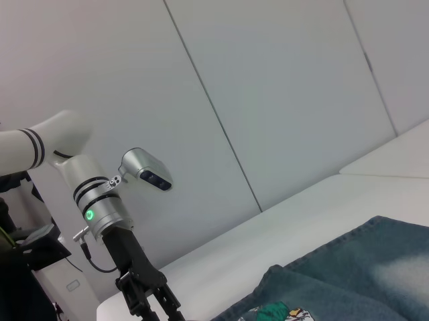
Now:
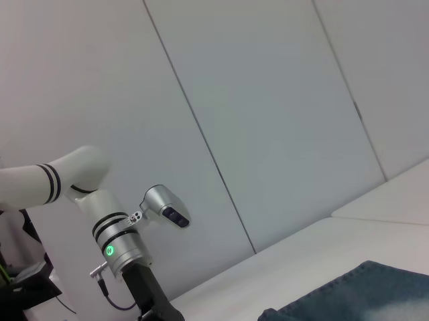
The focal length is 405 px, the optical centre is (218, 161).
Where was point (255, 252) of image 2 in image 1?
[260, 211]
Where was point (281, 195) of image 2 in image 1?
[288, 153]
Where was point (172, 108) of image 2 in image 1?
[173, 64]
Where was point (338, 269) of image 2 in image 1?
[346, 225]
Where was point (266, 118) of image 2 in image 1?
[271, 73]
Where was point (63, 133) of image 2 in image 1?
[60, 93]
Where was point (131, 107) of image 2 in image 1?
[129, 64]
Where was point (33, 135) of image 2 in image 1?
[30, 95]
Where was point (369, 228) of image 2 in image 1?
[379, 183]
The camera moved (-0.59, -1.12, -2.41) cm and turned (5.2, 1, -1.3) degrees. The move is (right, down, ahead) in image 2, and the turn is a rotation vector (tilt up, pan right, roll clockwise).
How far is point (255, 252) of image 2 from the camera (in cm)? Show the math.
Same point in image 1: (260, 211)
Lens distortion: small
Without the rotation = (260, 211) rotated by (-5.2, -1, 1.3) degrees = (252, 250)
Shift in x = 252 − 255 = -3 px, too small to triangulate
Depth by eye ≈ 90.9 cm
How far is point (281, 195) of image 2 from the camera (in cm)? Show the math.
Same point in image 1: (288, 153)
Lens distortion: small
Without the rotation = (288, 153) rotated by (-5.2, -1, 1.3) degrees = (281, 191)
Shift in y = 191 − 195 = -4 px, too small to triangulate
Depth by eye ≈ 93.1 cm
